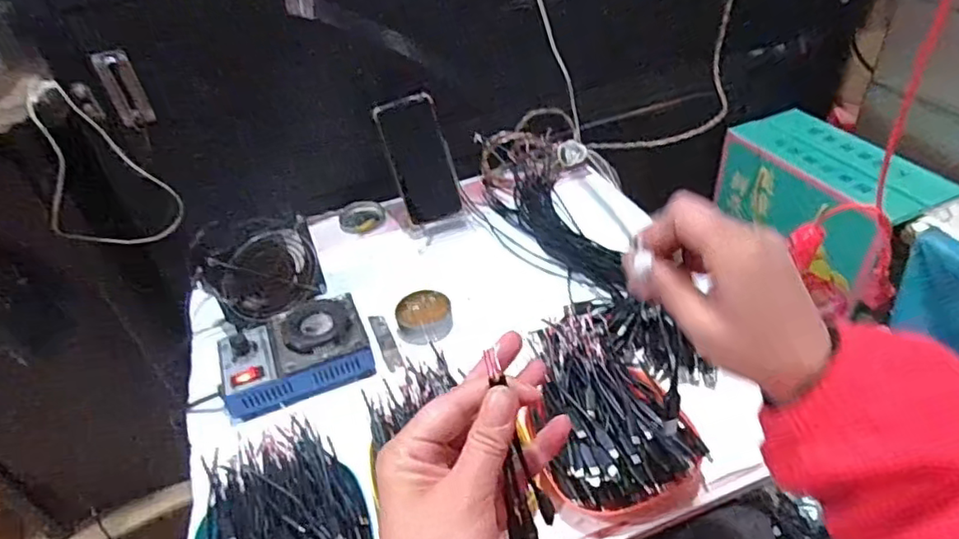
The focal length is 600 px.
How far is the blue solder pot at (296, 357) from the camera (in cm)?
63.7
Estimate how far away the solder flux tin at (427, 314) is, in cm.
68.8
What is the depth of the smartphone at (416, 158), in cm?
82.4
